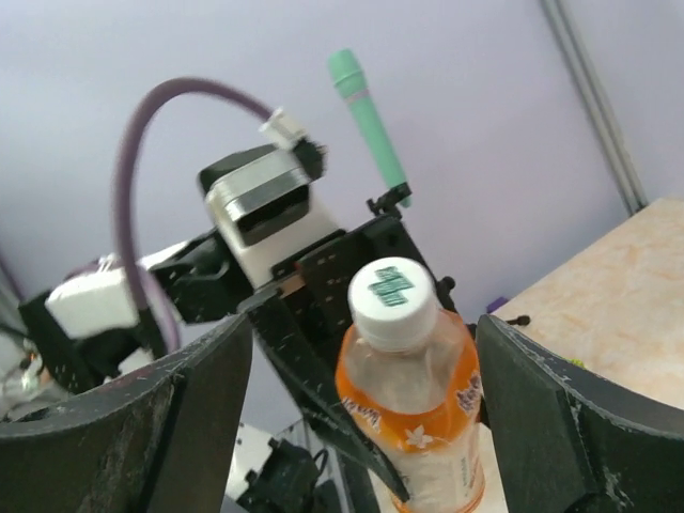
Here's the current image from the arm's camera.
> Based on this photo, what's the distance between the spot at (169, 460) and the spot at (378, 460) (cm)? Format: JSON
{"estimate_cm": 14.8}
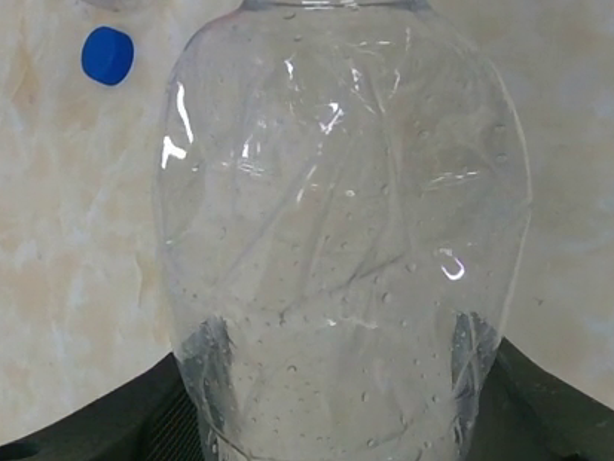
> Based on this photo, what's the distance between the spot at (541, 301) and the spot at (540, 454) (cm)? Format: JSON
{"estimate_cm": 13.9}
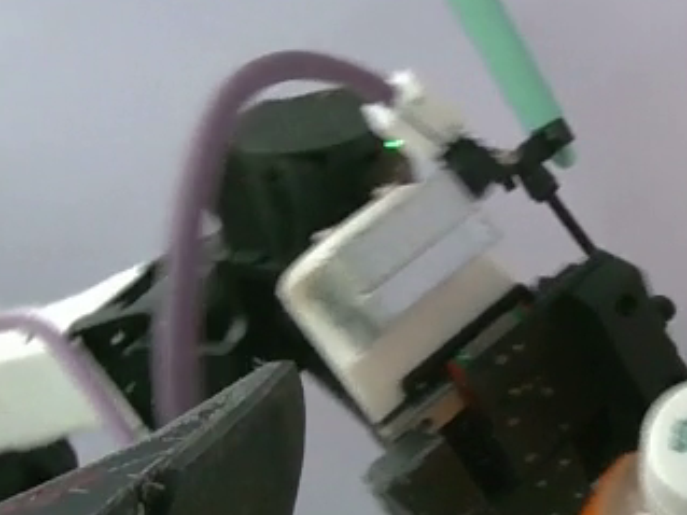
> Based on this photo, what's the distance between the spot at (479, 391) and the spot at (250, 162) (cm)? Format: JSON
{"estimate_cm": 11.3}
